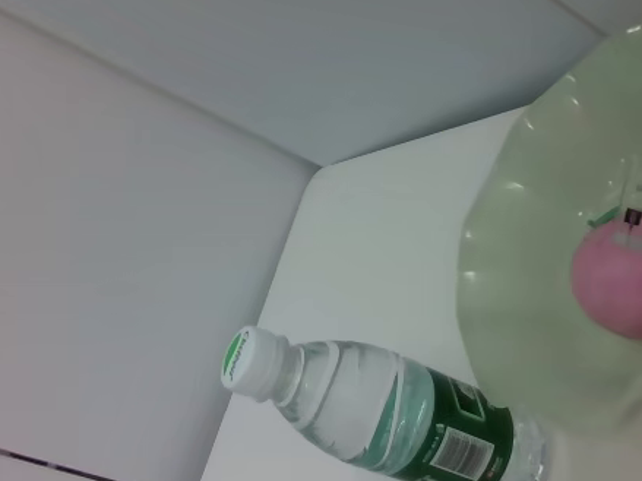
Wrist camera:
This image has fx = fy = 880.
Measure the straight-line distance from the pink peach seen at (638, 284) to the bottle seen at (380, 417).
13 cm
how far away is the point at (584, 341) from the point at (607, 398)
6 cm
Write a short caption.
Water bottle beside a wavy-edged dish
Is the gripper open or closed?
The gripper isn't clearly visible, so I can't tell.
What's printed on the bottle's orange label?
The label is green; it has a barcode.
